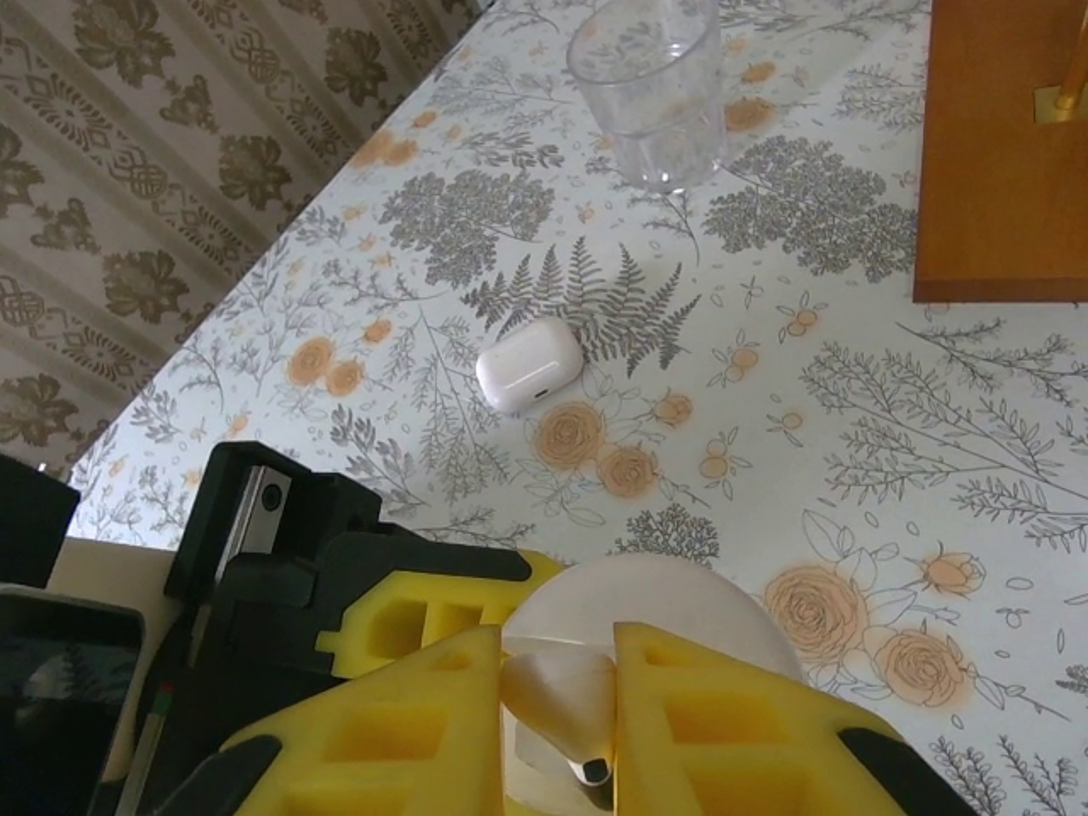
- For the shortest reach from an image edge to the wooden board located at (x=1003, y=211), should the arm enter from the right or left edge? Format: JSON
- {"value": "right"}
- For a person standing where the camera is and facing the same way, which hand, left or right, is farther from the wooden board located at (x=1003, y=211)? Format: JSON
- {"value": "left"}
